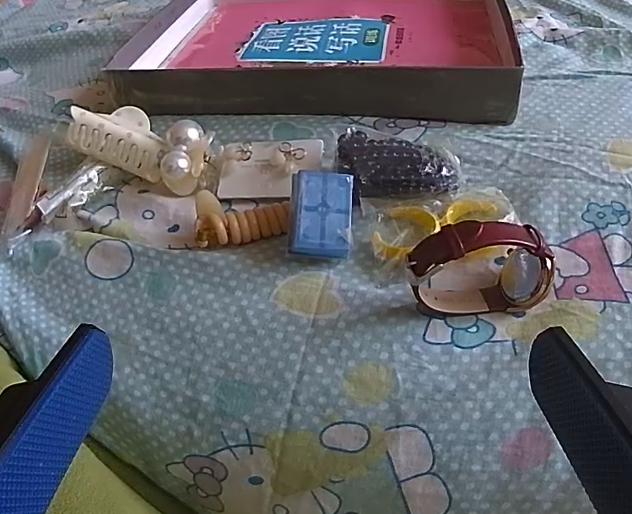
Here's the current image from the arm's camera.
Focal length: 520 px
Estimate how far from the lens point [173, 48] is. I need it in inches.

Somewhere near 17.4 inches.

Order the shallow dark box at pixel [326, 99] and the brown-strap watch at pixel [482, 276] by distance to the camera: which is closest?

Should be the brown-strap watch.

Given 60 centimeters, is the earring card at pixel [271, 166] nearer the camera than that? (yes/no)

Yes

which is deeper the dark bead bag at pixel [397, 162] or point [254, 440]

The dark bead bag at pixel [397, 162].

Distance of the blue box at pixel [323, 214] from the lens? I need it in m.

0.260 meters, roughly.

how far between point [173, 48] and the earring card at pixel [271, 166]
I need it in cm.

Somewhere around 21.8 centimeters.

